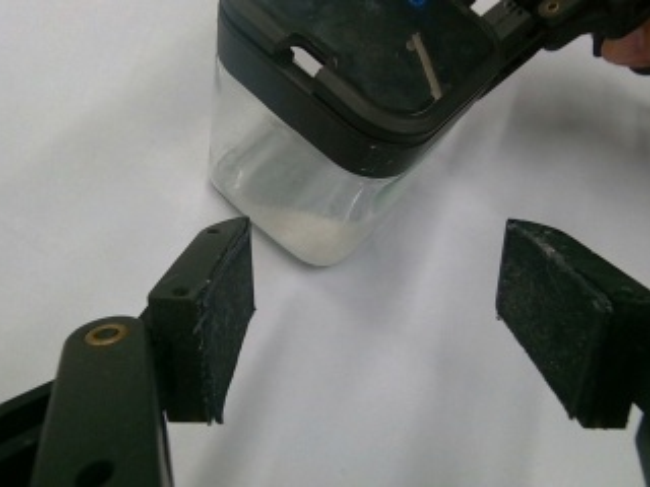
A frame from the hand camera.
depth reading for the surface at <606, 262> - 8.2 centimetres.
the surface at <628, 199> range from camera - 25.1 centimetres.
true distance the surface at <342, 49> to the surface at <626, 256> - 20.0 centimetres.
